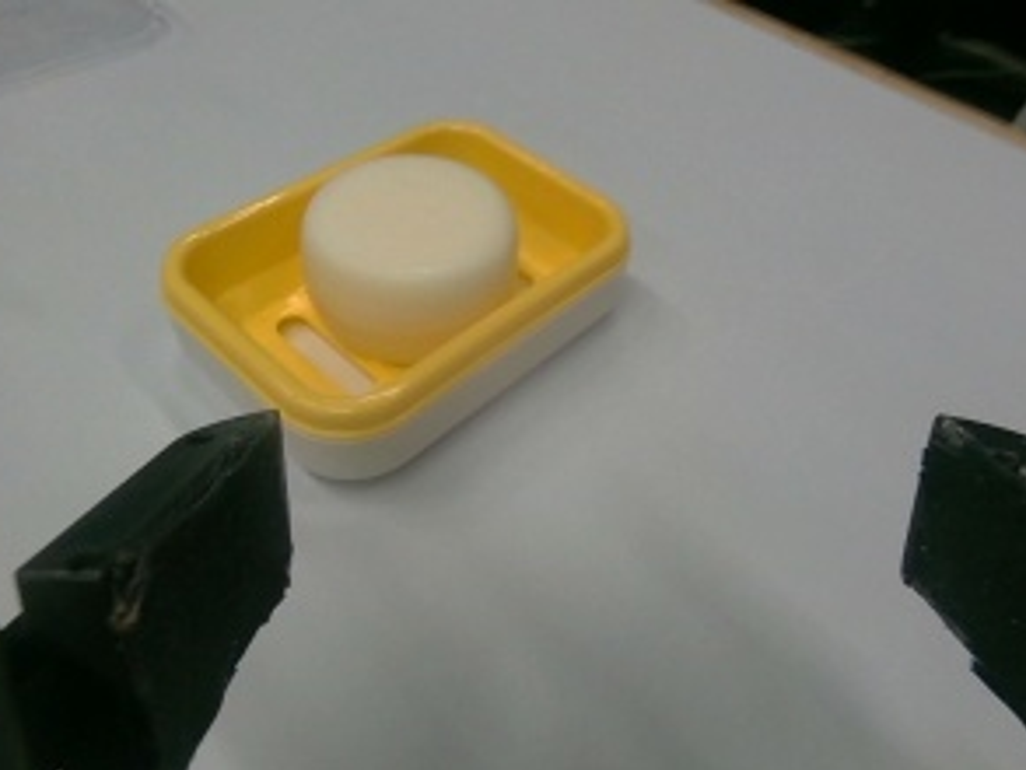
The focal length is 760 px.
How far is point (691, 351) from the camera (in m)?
0.265
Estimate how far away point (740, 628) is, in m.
0.202
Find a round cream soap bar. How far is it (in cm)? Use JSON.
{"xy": [411, 225], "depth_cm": 21.9}
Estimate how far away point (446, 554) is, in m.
0.208
